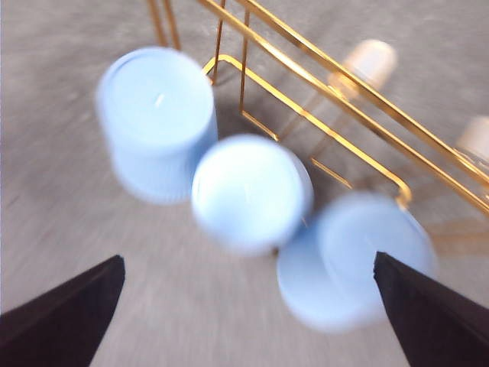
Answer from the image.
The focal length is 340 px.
To point right at the cupholder located at <320, 85>, I need to shift 1.2 in right and 2.2 in up.
Measured at the fingertips, my distance to the cups located at <249, 190> is 2.3 in.
In the pointing direction, the distance still to close between the jaws and the cupholder located at <320, 85> is 2.3 in.
